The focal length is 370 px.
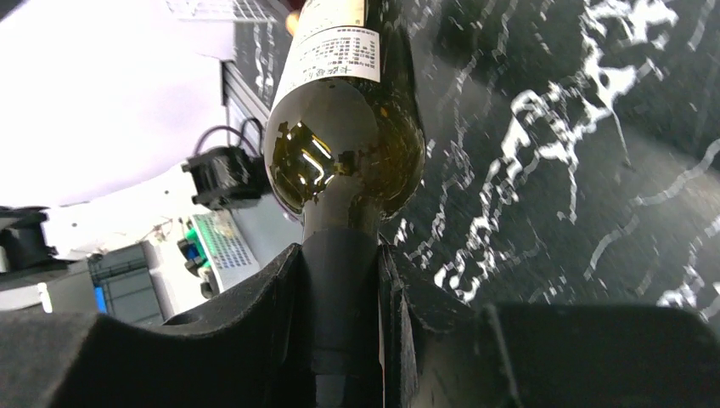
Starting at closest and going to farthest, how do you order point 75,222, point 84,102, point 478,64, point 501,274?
point 478,64 < point 501,274 < point 75,222 < point 84,102

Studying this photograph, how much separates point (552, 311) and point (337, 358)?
79mm

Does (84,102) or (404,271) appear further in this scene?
(84,102)

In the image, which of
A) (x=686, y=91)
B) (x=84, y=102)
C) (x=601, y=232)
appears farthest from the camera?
(x=84, y=102)

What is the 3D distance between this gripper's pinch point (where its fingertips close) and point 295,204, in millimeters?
27

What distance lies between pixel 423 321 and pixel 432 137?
279 mm

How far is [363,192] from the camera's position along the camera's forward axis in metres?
0.137

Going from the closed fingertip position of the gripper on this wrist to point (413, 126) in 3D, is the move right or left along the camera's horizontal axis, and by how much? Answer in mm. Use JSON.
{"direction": "right", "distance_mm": 30}

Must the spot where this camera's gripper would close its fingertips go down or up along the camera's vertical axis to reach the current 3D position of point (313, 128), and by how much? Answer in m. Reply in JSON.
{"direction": "up", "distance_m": 0.048}

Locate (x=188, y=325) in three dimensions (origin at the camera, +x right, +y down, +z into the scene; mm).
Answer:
(-31, 21, 66)

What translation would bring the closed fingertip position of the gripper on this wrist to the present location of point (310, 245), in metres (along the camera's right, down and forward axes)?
(-0.009, -0.005, -0.022)

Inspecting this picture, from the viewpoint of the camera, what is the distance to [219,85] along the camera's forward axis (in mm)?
760

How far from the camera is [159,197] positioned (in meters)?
0.480

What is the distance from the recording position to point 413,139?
0.495ft

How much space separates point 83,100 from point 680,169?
0.808 meters

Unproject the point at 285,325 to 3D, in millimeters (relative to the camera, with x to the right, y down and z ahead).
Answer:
(-22, 34, 107)

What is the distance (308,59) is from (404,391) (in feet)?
0.447

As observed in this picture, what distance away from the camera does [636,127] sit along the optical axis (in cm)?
20.2

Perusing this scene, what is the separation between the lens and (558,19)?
221mm

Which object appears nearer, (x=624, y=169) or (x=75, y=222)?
(x=624, y=169)

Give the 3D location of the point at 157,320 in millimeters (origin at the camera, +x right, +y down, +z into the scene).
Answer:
(-1277, 705, 2296)

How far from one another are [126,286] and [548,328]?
279.1 centimetres

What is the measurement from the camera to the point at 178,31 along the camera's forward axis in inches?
25.70

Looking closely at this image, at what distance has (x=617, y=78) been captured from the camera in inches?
8.02

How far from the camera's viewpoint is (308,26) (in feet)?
0.599

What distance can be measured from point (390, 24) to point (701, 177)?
17.6 centimetres

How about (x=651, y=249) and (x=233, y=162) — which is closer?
(x=651, y=249)
